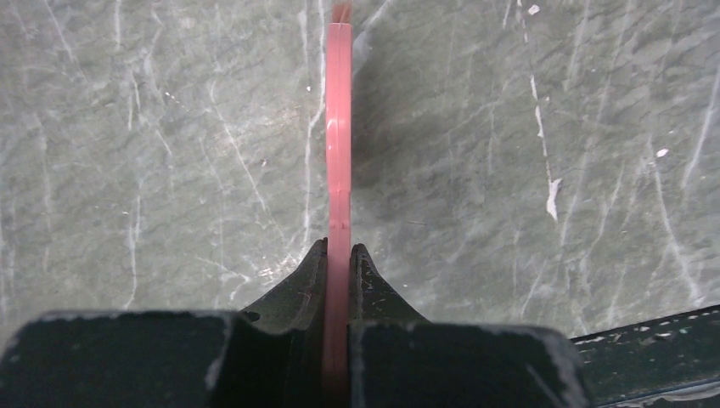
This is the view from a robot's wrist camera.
The real-world distance between the spot at pixel x=682, y=306 and the spot at pixel x=565, y=99 is approximately 196mm.
From the camera's viewpoint, the closer of the spot at pixel x=636, y=382 and the spot at pixel x=565, y=99 is the spot at pixel x=565, y=99.
The distance between the lens and the spot at pixel x=279, y=110 is 264mm.
The camera is separated from the spot at pixel x=682, y=306 by 293mm.
By my estimate, the spot at pixel x=412, y=73 is 259mm from the camera.
The photo places the spot at pixel x=130, y=72 at a depth of 259mm.
